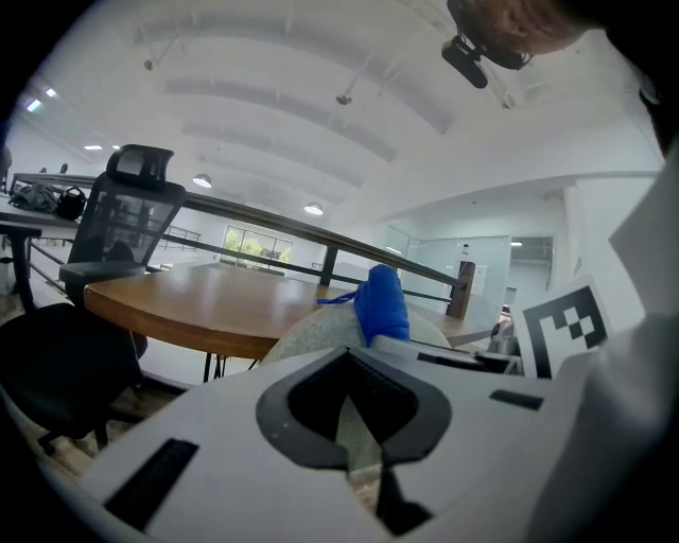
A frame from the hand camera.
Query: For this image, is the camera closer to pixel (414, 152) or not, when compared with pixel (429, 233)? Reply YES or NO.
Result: YES.
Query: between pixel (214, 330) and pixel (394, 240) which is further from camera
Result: Pixel (394, 240).
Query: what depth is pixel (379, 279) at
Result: 17 cm.
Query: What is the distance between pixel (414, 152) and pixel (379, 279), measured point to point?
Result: 362 cm.
